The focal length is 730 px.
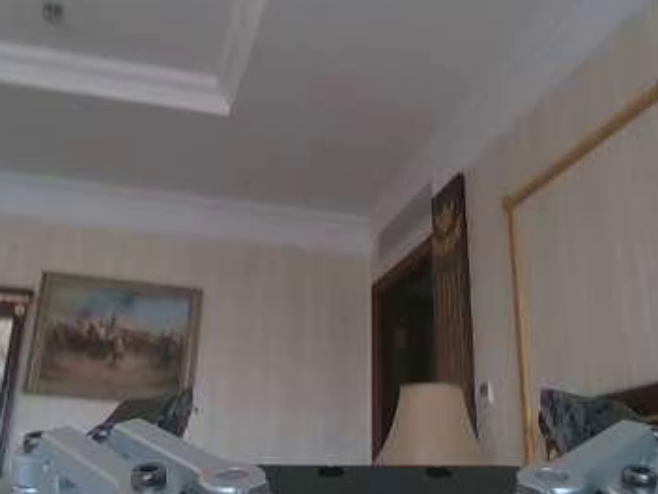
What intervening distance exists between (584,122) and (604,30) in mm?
289

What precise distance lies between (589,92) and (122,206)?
256.7cm

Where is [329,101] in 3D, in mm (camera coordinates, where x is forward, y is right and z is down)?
(3118, 3, -619)

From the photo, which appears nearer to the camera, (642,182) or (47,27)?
(642,182)

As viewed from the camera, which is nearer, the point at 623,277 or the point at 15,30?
the point at 623,277

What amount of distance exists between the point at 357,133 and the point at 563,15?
3.781 feet

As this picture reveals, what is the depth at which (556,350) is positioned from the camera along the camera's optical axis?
2341 millimetres

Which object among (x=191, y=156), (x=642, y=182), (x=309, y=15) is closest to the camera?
(x=642, y=182)

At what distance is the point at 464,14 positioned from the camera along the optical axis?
8.352ft

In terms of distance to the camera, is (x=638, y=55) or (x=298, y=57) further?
(x=298, y=57)

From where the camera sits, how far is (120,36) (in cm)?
287.8

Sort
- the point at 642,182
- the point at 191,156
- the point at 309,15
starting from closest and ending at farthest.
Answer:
the point at 642,182 < the point at 309,15 < the point at 191,156

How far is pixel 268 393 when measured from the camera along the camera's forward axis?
3.857 m

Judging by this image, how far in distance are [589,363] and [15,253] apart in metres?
2.858

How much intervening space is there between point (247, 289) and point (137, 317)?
60.4 cm

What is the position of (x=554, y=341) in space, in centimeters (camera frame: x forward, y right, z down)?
(235.9, 72.4, 30.4)

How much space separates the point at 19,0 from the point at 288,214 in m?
1.919

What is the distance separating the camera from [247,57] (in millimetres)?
2799

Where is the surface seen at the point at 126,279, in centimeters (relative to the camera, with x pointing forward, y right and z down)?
(384.0, -106.2, 17.1)

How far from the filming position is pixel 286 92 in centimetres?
304.0

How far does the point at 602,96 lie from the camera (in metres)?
2.255

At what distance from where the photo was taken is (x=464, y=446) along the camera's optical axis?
2.497 m

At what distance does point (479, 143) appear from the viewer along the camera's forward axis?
3057 millimetres
